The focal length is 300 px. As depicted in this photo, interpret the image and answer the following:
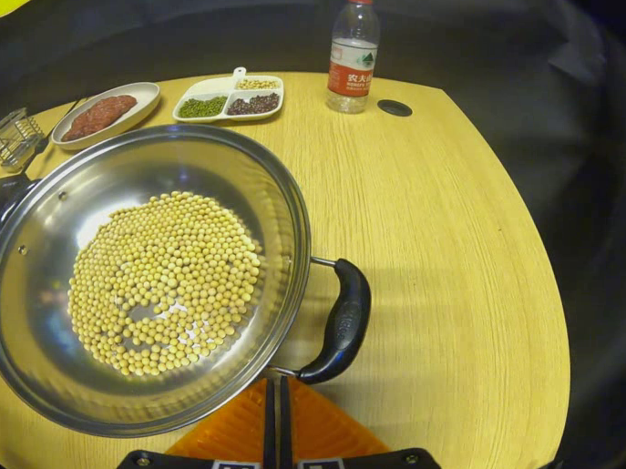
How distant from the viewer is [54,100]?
0.435 metres

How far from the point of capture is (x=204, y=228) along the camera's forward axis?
23.4 cm

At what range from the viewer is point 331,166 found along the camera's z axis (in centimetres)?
32.5

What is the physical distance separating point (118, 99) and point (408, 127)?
49.1 centimetres

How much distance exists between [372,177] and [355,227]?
8.2 centimetres

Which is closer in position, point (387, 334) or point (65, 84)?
point (387, 334)

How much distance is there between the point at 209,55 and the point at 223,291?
0.518m

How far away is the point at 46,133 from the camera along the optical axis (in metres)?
0.375

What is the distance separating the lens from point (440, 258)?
0.260 m

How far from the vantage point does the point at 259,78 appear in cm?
44.8

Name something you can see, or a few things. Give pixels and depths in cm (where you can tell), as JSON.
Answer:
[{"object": "tabletop", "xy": [453, 272], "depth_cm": 25.1}, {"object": "water bottle", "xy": [352, 54]}, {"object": "small wire basket", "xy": [14, 137]}, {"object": "pot", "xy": [148, 277], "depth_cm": 20.7}]

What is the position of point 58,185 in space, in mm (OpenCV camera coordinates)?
(-242, -64, 203)

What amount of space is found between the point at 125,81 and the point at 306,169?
1.654 ft

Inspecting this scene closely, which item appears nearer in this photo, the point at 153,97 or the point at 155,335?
the point at 155,335

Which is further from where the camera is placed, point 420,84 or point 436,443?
point 420,84

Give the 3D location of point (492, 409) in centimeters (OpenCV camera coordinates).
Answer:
(16.2, 15.9, 17.2)

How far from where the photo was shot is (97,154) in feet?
0.715

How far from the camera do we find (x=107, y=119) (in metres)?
0.365
